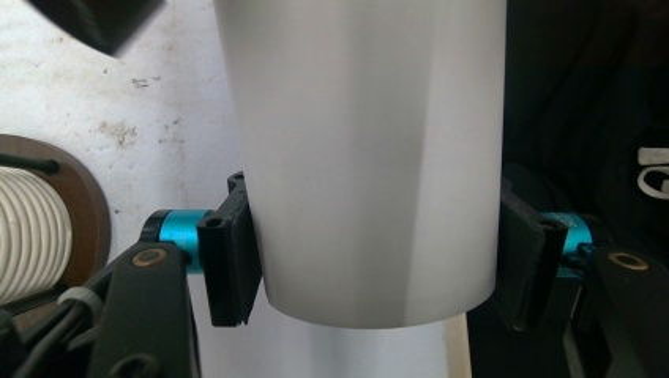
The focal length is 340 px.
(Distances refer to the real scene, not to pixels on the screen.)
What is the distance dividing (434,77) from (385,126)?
13mm

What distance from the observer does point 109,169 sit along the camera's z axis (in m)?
0.19

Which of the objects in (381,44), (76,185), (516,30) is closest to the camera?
(381,44)

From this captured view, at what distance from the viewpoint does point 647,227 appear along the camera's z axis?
30.5 cm

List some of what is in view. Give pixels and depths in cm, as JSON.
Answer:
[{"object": "white paper cup", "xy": [371, 158], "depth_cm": 6.6}]

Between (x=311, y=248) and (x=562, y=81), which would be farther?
(x=562, y=81)

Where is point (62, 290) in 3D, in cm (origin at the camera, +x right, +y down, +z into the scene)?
(-13.6, 5.1, 17.0)

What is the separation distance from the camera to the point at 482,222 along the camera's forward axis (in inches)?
2.94

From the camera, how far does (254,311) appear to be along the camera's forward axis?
18.9cm

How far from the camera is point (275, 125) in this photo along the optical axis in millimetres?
68

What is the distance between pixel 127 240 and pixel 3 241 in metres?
0.05

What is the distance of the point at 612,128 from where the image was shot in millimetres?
306

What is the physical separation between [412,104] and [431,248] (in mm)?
29

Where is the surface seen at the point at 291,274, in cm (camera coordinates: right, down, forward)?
(-1.0, 1.9, 7.5)

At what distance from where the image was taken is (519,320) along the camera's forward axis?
0.08 m

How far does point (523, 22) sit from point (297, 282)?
0.35 m

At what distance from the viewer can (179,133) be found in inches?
7.59

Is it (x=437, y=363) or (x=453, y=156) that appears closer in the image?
(x=453, y=156)
